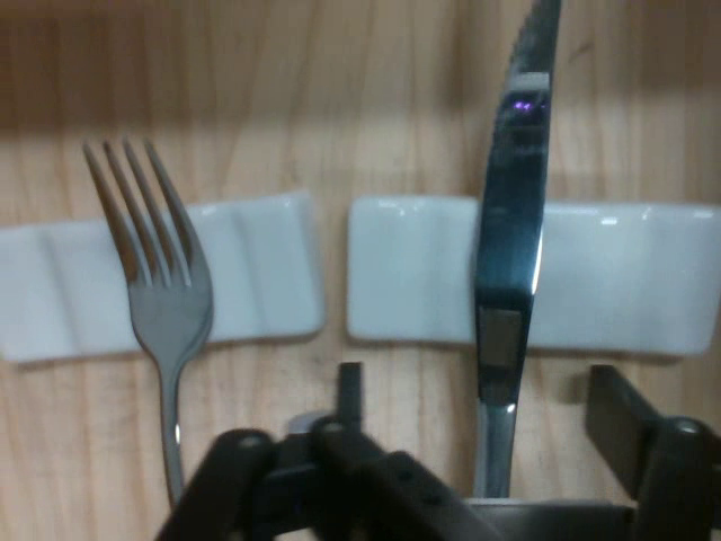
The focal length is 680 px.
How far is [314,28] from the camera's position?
217 mm

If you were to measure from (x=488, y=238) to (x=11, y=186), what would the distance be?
0.159m

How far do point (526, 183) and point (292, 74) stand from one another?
8.2 cm

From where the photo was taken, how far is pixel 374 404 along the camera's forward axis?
0.753ft

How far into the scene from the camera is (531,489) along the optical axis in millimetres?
231

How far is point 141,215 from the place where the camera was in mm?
220

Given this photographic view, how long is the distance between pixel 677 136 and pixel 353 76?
10.3cm

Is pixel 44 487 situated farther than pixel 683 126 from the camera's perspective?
Yes

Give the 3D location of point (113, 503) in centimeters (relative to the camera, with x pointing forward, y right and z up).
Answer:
(24.2, -8.7, -8.2)

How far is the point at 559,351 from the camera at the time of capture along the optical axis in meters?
0.223

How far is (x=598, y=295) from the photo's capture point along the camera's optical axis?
20.7 centimetres

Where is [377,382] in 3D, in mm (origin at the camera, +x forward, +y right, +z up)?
(228, 6, -38)

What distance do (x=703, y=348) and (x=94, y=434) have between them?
202mm

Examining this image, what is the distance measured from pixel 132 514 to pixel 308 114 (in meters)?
0.152

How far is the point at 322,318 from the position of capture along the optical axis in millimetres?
222

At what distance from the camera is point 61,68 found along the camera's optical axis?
22.6 cm

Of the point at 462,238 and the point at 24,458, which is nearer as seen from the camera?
the point at 462,238

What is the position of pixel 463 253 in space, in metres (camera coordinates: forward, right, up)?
(0.208, 0.031, 0.005)

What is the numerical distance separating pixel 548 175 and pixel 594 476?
0.331ft

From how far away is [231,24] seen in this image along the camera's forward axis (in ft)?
0.720
